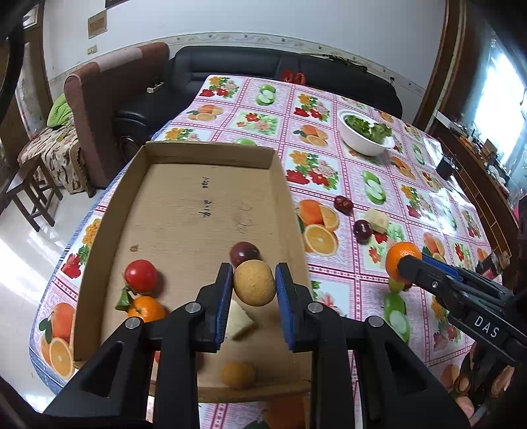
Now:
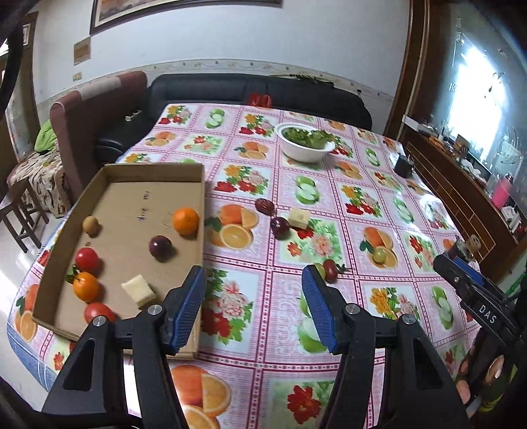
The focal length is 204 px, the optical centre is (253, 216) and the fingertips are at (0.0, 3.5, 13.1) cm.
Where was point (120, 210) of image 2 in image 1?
[172, 201]
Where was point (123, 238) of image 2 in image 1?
[184, 241]
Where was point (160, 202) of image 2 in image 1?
[224, 193]
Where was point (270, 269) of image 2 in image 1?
[358, 277]
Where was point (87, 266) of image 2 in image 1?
[144, 287]
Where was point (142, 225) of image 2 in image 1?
[208, 223]
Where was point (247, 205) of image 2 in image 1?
[324, 202]
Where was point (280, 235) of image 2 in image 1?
[364, 239]
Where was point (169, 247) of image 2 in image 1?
[258, 258]
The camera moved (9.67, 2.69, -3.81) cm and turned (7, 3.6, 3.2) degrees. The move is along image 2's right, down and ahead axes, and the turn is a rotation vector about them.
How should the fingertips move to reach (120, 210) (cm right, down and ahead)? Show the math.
Same point in image 1: (172, 201)
Lens distortion: too large to triangulate
Depth by eye ~ 27.7 cm
Right of the camera ~ -21.5 cm
Down from the camera ~ -0.9 cm
Offset = (right, down, depth) - fingertips = (-21.5, -0.9, 27.7) - (0.0, 3.5, 13.1) = (-21.5, -4.4, 14.6) cm
Is that point where the fingertips would close? no
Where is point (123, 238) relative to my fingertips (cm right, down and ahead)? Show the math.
Same point in image 1: (184, 241)
Lens distortion: too large to triangulate
Depth by eye ~ 24.2 cm
Right of the camera ~ -18.2 cm
Down from the camera ~ 3.1 cm
Offset = (right, down, depth) - fingertips = (-18.2, 3.1, 24.2) - (0.0, 3.5, 13.1) = (-18.2, -0.4, 11.1) cm
Is that point where the fingertips would close? no
